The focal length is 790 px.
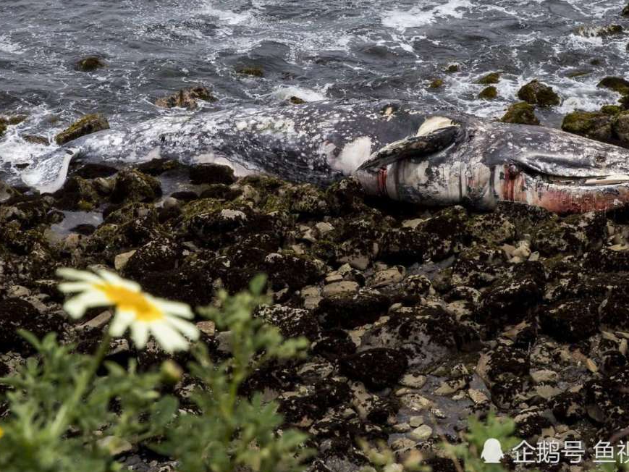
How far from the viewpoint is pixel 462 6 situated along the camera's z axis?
69.7ft

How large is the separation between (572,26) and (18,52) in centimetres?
1309

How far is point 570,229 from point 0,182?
24.0 feet

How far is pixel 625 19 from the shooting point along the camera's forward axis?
64.1ft

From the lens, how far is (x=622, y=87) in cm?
1513

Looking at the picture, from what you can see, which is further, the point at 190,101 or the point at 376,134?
the point at 190,101

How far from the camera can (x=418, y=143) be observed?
384 inches

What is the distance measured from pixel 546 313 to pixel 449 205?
3688 mm

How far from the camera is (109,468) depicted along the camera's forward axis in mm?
2391

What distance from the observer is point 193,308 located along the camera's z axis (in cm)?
717

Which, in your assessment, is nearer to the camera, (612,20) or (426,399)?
(426,399)

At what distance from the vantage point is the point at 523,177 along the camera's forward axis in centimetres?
953

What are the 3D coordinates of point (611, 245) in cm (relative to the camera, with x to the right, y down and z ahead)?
(311, 10, 825)

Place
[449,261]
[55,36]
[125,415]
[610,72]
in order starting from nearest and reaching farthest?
[125,415] < [449,261] < [610,72] < [55,36]

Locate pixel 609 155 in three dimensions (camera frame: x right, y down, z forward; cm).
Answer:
(350, -96, 935)

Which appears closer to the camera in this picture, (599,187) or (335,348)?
(335,348)

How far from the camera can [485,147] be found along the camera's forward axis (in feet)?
32.7

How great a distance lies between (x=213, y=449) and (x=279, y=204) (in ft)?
23.8

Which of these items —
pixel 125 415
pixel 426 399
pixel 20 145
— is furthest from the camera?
pixel 20 145

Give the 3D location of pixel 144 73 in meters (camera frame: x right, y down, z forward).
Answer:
(-3.65, -3.48, 16.97)

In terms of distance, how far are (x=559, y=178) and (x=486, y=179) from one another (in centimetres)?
88

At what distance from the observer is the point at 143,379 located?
2220 millimetres

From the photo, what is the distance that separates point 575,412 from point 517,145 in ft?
16.5
